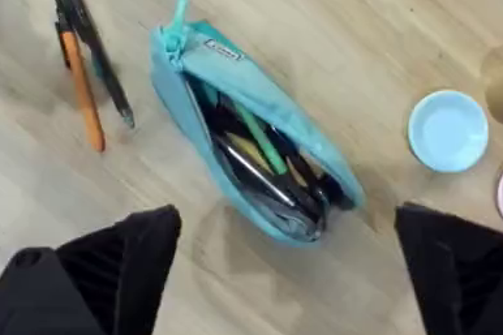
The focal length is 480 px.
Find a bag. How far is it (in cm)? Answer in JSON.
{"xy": [207, 77], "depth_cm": 36.5}
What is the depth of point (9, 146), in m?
0.452
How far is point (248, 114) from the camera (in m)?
0.421
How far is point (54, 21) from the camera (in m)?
0.451
